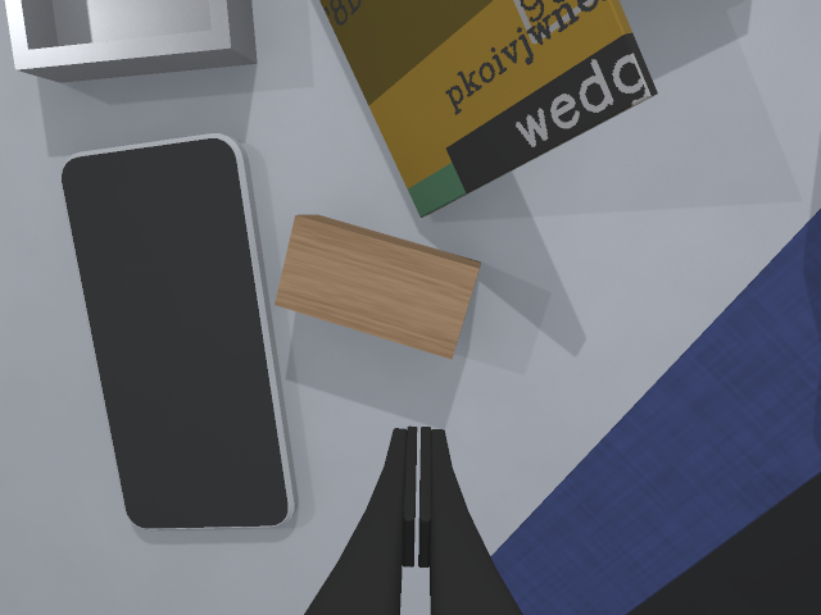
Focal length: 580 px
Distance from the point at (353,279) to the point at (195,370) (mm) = 81
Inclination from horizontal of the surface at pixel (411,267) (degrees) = 0
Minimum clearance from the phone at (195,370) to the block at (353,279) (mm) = 11
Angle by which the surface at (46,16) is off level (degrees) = 90
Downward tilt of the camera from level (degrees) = 77
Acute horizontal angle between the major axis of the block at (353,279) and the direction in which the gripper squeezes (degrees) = 14
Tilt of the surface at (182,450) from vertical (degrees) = 90
